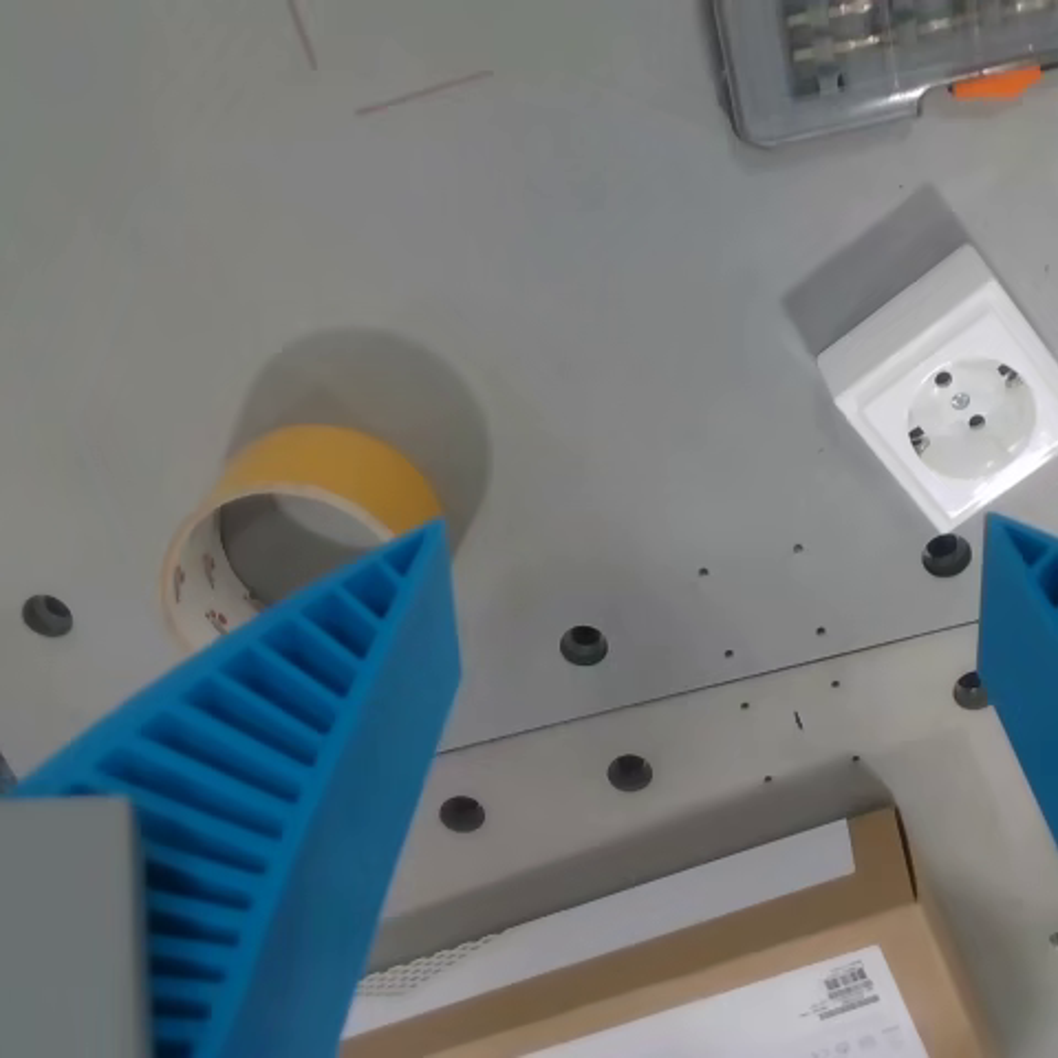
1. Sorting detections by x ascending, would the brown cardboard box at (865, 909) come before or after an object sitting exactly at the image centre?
after
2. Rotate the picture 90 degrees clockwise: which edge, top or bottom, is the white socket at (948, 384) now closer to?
bottom
